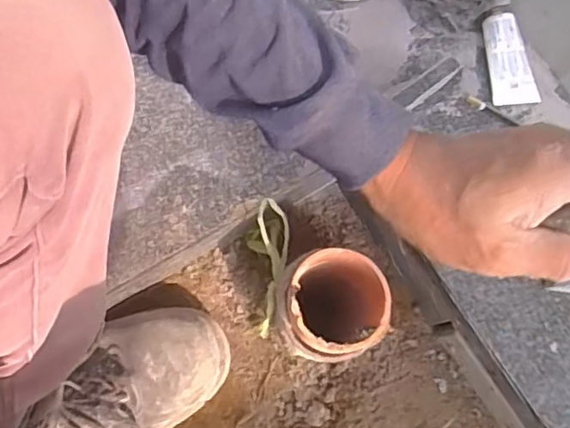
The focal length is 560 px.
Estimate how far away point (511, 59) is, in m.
0.545
